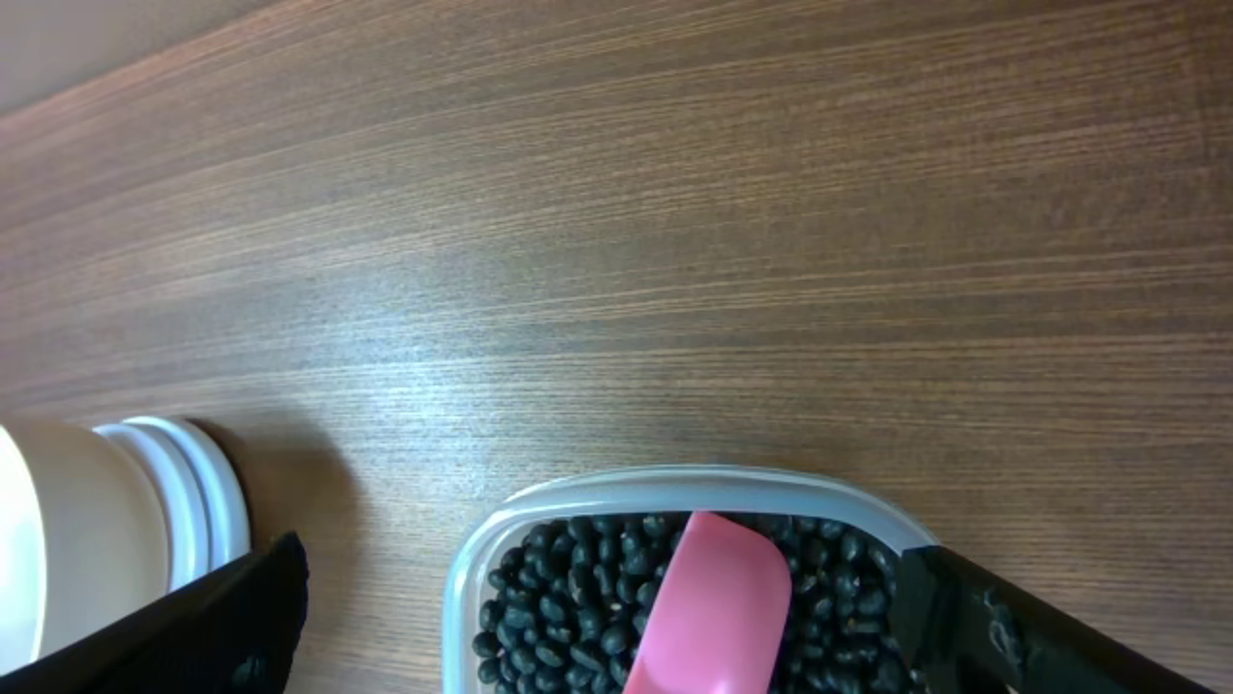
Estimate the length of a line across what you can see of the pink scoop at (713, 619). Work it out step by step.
Real size ≈ 3.6 cm
Edge pixels: (657, 599), (779, 642)
Size in pixels = sqrt((779 - 657)^2 + (642 - 599)^2) = 129 px
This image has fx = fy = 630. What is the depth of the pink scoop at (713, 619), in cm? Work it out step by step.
Depth = focal length * real size / size in pixels = 630 * 3.6 / 129 = 17.6 cm
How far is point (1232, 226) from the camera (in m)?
0.200
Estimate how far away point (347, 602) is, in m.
0.313
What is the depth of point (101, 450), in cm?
29.8
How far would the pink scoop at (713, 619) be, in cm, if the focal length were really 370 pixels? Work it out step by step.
Depth = focal length * real size / size in pixels = 370 * 3.6 / 129 = 10.3 cm
